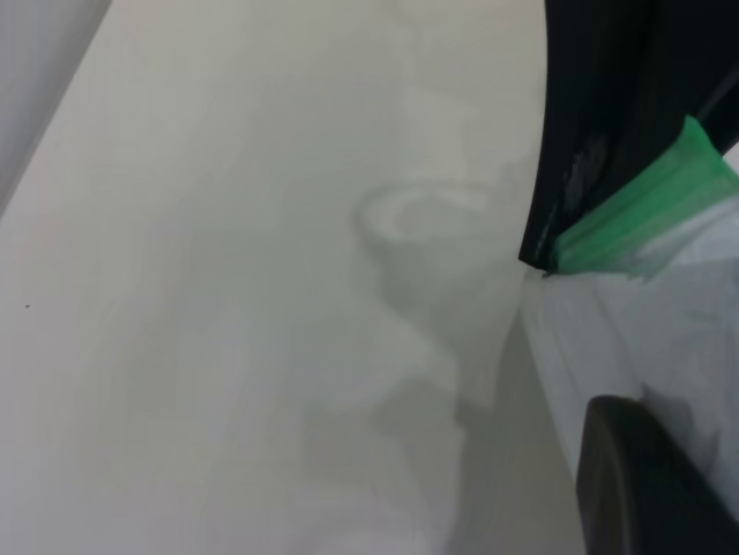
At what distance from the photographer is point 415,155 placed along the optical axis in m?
0.342

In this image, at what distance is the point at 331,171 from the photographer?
0.343 metres

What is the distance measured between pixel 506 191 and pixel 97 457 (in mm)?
211

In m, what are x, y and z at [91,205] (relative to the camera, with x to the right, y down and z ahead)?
(-0.137, -0.039, 0.341)

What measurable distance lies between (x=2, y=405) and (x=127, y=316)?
6.1 cm

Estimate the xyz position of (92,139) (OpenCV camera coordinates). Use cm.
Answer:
(-14.2, -7.3, 35.6)

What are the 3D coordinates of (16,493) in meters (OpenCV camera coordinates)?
(-0.142, 0.081, 0.281)

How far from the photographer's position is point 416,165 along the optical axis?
34.0 centimetres

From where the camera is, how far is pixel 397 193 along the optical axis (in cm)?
33.7

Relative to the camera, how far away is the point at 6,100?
13.70 inches

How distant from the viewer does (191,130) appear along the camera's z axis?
1.169 ft

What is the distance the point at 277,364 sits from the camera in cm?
30.4

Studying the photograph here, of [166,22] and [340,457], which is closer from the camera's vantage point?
[340,457]

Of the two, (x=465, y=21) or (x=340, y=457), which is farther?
(x=465, y=21)

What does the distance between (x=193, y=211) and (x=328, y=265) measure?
72 mm

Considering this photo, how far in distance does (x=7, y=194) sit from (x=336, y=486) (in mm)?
202

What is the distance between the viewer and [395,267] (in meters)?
0.325

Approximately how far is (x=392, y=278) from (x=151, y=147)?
139 millimetres

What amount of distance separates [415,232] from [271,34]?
0.138 meters

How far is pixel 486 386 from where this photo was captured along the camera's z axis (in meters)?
0.294
